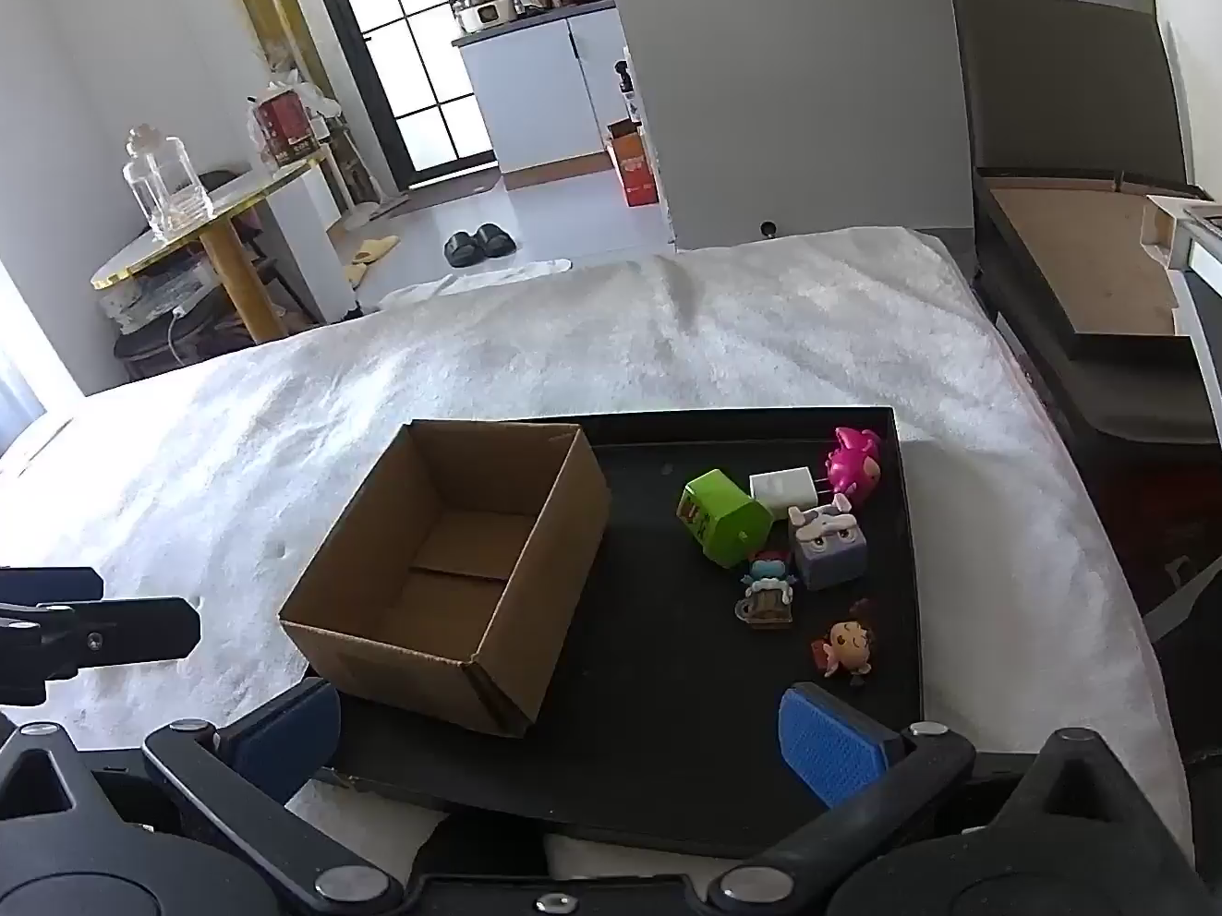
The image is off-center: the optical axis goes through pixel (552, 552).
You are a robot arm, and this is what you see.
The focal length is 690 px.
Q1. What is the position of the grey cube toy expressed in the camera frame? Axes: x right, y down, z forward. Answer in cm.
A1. (16.2, 1.6, 39.1)

